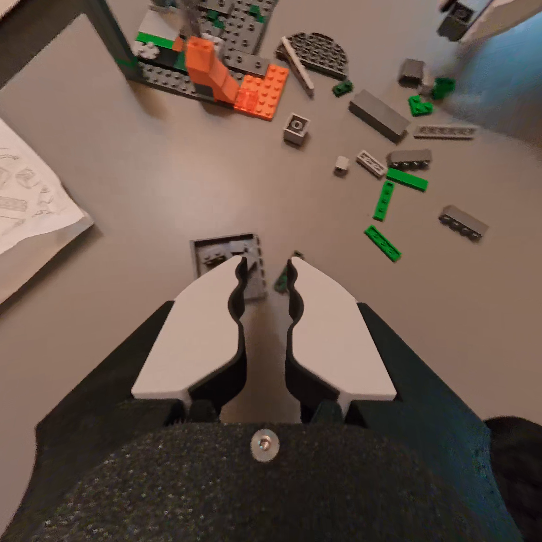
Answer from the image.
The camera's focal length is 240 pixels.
am i right that the spot at pixel (225, 160) is further from camera than the spot at pixel (428, 412)
yes

Find the distance between the spot at pixel (284, 306) and the camera.
around 17.8 centimetres

What depth would a depth sensor at the camera report for the spot at pixel (446, 379)?
around 17.1 centimetres

If I'm looking through this camera, how far away is the spot at pixel (111, 347)?
around 17.0 centimetres

The spot at pixel (55, 83) — depth?
around 20.5 centimetres

Report the depth value at the spot at pixel (311, 248).
around 18.6 centimetres

